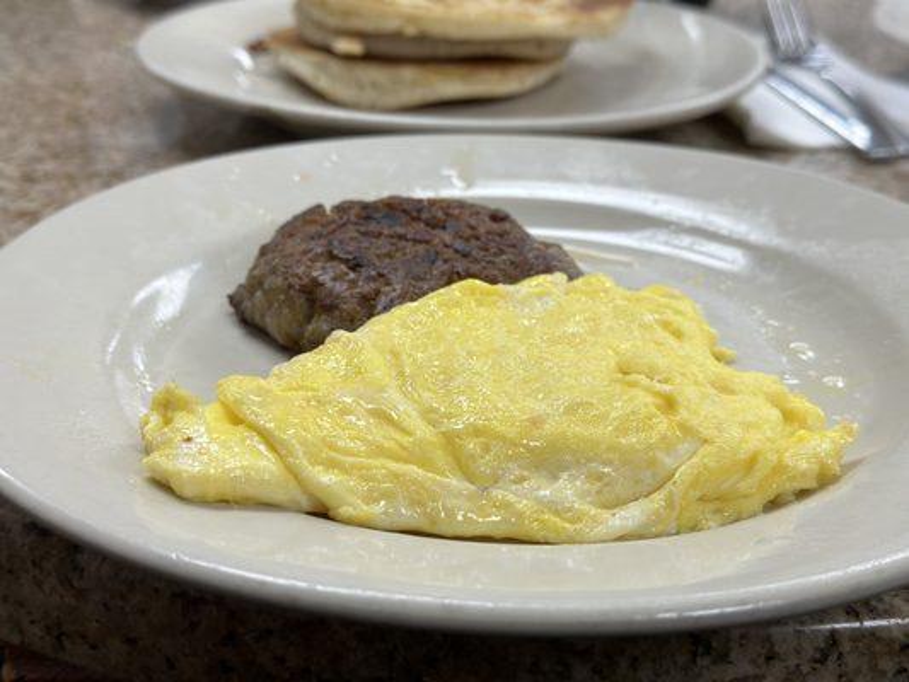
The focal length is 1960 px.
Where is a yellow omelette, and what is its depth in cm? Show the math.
Pixel: (505, 423)
Edges: (142, 428), (853, 428)
Span in the image = 853 - 142 = 711 px
Physical span ≈ 18.9 cm
Distance from the camera = focal length × physical span / span in the image = 1960 × 18.9 / 711 = 52.1 cm
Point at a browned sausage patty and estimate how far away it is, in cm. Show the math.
Pixel: (379, 261)
Edges: (232, 295), (560, 248)
Span in the image = √((560 - 232)² + (295 - 248)²) = 331 px
Physical span ≈ 10.4 cm
Distance from the camera = focal length × physical span / span in the image = 1960 × 10.4 / 331 = 61.6 cm
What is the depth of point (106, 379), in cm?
55.0
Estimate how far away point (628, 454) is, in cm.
51.4
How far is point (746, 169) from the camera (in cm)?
70.4
